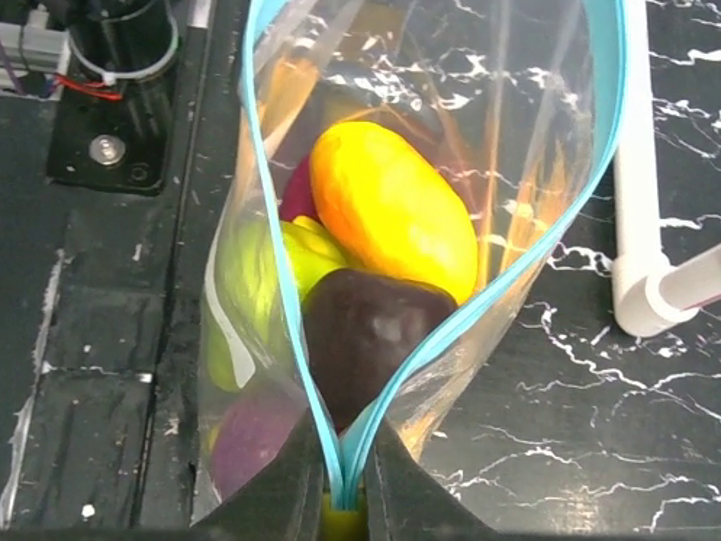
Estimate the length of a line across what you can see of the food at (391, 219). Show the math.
True span ≈ 4.9 cm
Opposite edges: (353, 257), (438, 173)
Span in the image = sqrt((438 - 353)^2 + (257 - 173)^2) = 120 px
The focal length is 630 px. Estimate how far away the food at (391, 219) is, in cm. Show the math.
Depth = focal length * true span / span in the image = 630 * 4.9 / 120 = 25.7 cm
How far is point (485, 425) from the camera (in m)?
0.38
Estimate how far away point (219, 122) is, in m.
0.41
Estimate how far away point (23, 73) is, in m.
0.39
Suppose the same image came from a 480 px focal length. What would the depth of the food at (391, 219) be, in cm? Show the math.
Depth = focal length * true span / span in the image = 480 * 4.9 / 120 = 19.6 cm
